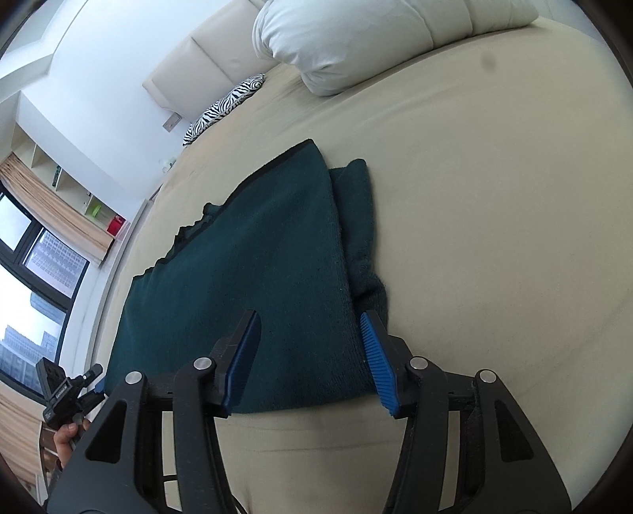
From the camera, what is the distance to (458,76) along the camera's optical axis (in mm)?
193

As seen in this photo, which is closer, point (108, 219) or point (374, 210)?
point (374, 210)

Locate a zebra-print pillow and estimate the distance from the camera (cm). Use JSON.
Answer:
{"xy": [222, 106], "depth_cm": 109.3}

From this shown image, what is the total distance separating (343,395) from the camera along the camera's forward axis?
0.112m

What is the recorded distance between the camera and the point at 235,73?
121.0 centimetres

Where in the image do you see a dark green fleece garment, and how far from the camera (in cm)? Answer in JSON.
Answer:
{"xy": [253, 257], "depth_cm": 21.5}

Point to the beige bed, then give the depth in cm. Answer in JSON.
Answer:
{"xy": [494, 197], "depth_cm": 12.0}

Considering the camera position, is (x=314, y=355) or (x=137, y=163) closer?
(x=314, y=355)

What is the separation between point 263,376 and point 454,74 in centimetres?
36.9

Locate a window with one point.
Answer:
(31, 276)

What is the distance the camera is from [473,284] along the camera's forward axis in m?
0.106

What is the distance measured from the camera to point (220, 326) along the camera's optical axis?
197 millimetres

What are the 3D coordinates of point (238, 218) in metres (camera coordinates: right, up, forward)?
(-0.082, 0.041, 0.277)

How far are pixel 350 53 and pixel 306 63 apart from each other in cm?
7.6

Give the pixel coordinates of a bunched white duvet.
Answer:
[356, 40]

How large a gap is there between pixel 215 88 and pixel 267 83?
560mm

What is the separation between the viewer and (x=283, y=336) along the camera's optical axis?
0.503 ft

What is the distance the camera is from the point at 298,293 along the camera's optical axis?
164 millimetres

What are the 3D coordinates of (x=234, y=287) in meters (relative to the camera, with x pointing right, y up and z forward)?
(-0.067, -0.031, 0.211)

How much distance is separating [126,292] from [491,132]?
68.8cm

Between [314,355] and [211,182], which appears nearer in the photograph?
[314,355]

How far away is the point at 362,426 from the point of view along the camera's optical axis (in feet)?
0.325
